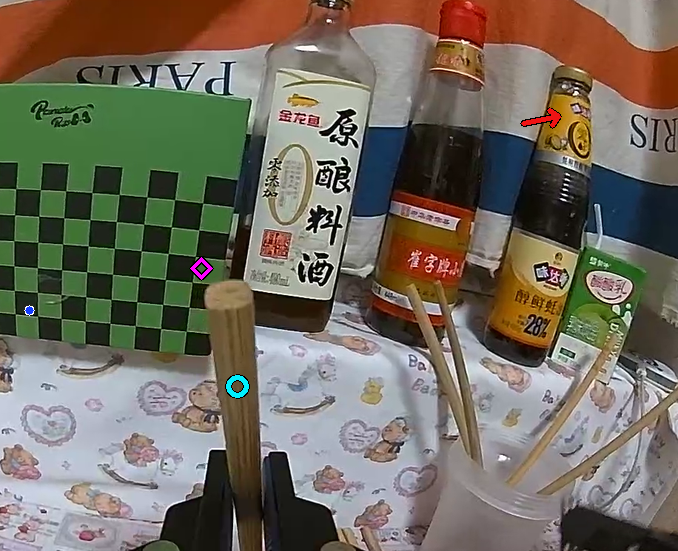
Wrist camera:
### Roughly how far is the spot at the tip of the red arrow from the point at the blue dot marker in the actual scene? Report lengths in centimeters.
Somewhere around 38.3 centimeters.

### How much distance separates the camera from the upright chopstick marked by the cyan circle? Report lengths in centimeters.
The upright chopstick marked by the cyan circle sits about 7.5 centimeters away.

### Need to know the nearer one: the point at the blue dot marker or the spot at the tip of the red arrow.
The point at the blue dot marker, it seems.

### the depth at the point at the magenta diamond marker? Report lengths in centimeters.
About 21.2 centimeters from the camera.

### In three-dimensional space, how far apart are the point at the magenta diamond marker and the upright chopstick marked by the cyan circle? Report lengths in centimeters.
Around 14.7 centimeters.

